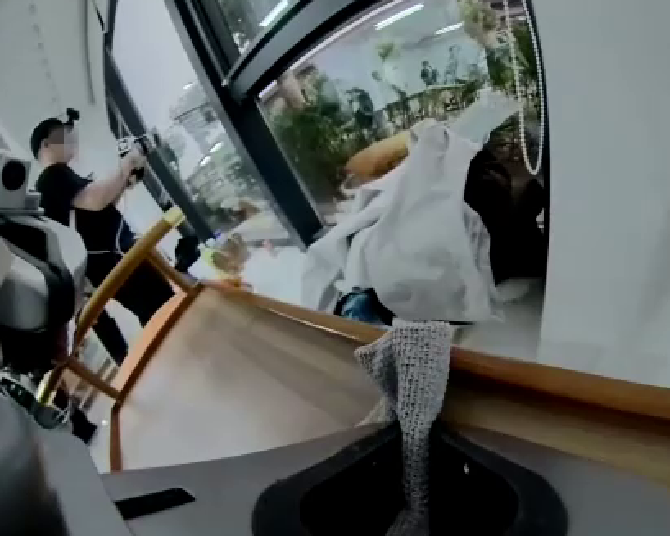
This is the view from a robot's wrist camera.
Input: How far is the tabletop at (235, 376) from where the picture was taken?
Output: 0.212 meters.
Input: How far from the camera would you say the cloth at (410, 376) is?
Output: 0.088 meters.
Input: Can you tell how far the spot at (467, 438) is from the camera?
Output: 0.063 meters.
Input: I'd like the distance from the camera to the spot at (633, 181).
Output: 0.092 meters.
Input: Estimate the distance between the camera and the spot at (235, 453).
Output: 0.149 meters.
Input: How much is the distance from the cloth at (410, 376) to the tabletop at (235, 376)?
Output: 0.180 meters.
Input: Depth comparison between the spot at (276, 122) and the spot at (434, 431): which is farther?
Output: The spot at (276, 122).
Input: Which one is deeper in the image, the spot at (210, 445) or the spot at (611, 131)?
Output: The spot at (210, 445).
